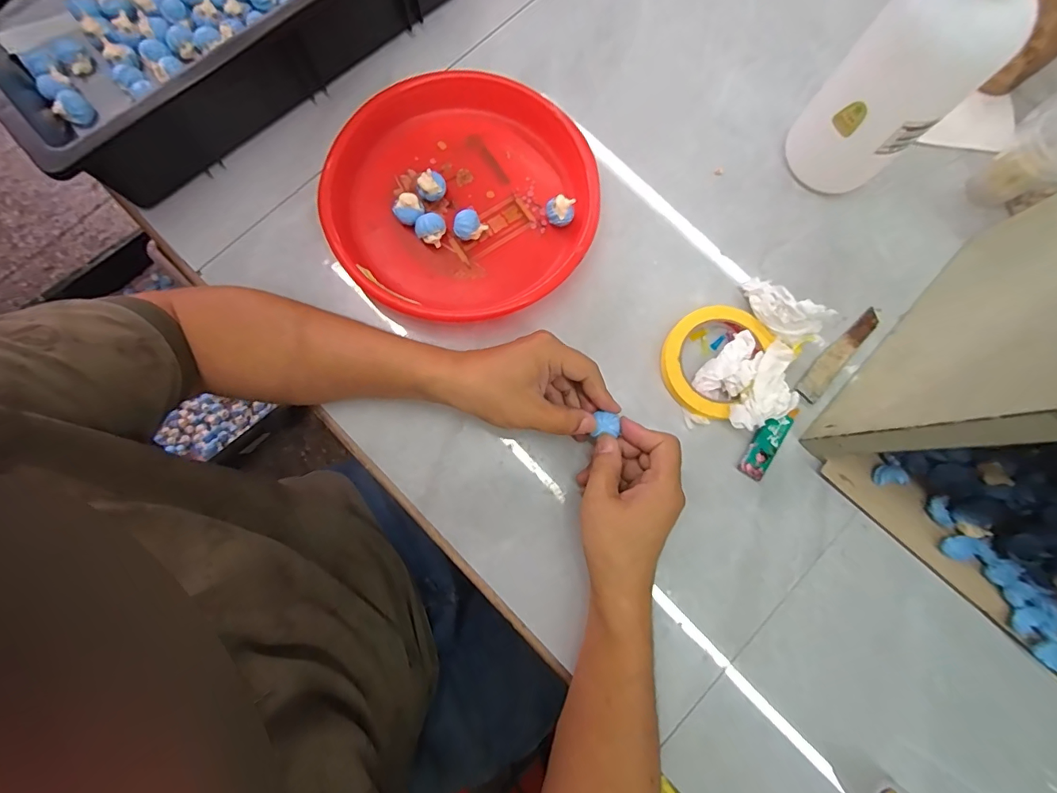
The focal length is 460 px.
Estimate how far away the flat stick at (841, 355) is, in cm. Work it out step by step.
Edges: (873, 308), (802, 398)
Actual size: about 11.2 cm
Size in pixels = sqrt((873 - 802)^2 + (398 - 308)^2) = 115 px
Distance = focal length * actual size / size in pixels = 460 * 11.2 / 115 = 44.8 cm
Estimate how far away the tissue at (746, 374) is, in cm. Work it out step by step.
Edges: (728, 416), (794, 350)
Actual size: about 8.7 cm
Size in pixels = sqrt((794 - 728)^2 + (416 - 350)^2) = 93 px
Distance = focal length * actual size / size in pixels = 460 * 8.7 / 93 = 43.0 cm
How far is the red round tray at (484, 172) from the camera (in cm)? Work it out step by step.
Edges: (317, 196), (600, 196)
Actual size: about 27.8 cm
Size in pixels = 600 - 317 = 283 px
Distance = focal length * actual size / size in pixels = 460 * 27.8 / 283 = 45.2 cm
